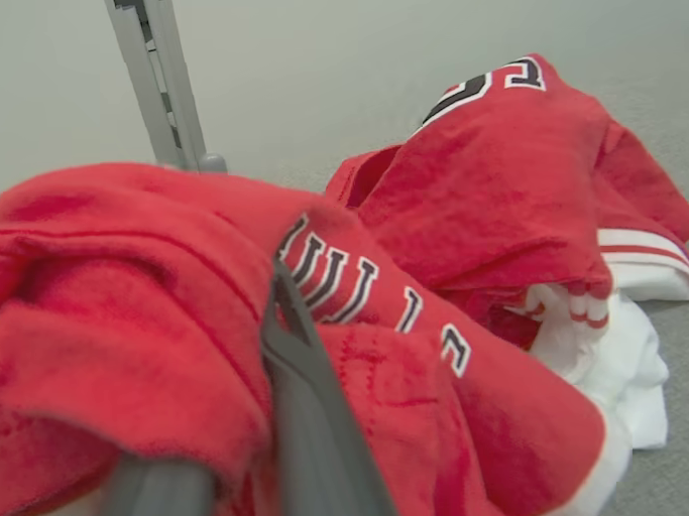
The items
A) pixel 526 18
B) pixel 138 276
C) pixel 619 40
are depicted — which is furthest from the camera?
pixel 619 40

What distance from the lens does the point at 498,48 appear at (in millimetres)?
849

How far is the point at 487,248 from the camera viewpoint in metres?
0.20

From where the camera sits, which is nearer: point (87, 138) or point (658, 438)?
point (658, 438)

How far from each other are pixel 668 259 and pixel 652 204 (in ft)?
0.10

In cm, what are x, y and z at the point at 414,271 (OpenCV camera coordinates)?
(2.8, 0.6, 22.0)

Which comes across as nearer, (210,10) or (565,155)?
(565,155)

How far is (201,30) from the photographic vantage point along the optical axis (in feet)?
2.07

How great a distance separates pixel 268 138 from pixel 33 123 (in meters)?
0.35

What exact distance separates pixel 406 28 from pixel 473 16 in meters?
0.11

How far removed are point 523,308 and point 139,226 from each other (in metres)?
0.20

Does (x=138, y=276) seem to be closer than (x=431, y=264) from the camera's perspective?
Yes

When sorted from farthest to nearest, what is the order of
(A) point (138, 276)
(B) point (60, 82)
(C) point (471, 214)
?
(B) point (60, 82) → (C) point (471, 214) → (A) point (138, 276)

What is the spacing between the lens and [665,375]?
9.67 inches

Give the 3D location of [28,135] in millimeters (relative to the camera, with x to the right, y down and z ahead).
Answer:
(-433, -169, 604)

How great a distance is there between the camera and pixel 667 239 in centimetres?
26.6

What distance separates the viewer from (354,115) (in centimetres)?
80.7

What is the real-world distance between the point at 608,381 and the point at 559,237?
67 mm

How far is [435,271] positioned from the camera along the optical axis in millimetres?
215

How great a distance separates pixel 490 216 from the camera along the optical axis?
0.673ft

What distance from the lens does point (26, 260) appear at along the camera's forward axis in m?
0.08

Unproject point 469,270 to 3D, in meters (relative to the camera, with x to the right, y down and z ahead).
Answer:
(0.047, 0.005, 0.209)

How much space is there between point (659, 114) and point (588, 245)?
0.29m
